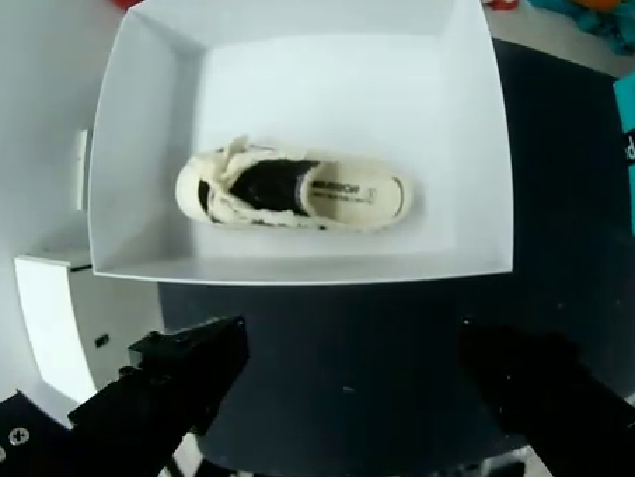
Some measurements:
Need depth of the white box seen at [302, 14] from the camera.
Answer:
~284 millimeters
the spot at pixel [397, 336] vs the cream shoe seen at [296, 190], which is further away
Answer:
the spot at pixel [397, 336]
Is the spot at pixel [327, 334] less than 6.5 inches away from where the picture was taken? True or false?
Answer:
false
